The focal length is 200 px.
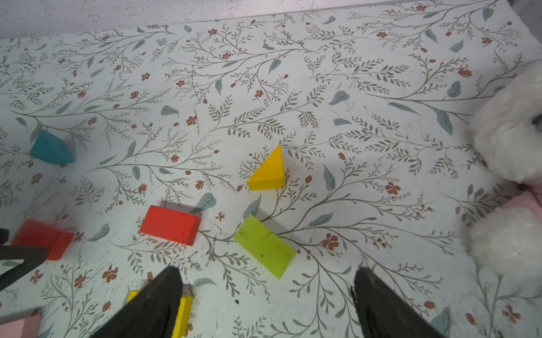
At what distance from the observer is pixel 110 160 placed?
0.289 m

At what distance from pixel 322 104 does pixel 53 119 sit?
17.64 inches

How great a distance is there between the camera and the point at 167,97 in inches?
12.91

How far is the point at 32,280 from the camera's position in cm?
23.2

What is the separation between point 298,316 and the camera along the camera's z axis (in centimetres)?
19.4

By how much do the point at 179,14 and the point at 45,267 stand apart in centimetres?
45.9

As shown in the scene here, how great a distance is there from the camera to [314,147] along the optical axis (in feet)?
0.863

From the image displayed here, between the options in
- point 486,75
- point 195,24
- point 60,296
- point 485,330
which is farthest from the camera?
point 195,24

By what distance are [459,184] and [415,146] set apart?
0.057 m

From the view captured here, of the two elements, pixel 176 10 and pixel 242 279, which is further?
pixel 176 10

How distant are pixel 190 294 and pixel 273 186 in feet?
0.445

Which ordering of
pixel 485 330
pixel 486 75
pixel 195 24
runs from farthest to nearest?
pixel 195 24 → pixel 486 75 → pixel 485 330

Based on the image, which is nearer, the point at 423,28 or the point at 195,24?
the point at 423,28

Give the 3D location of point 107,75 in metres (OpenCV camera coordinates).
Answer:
(-0.302, -0.161, 0.366)

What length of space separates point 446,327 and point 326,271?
105mm

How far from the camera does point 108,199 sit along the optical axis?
263 millimetres

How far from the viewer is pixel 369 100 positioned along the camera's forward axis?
0.929 feet

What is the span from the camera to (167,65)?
14.18 inches

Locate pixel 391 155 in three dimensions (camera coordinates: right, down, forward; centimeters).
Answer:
(14.5, -1.6, 24.8)

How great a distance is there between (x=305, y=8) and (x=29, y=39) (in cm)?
62.5

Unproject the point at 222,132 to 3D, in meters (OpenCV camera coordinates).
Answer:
(-0.069, -0.049, 0.288)

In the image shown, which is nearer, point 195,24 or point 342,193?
point 342,193

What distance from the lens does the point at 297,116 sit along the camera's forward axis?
286mm
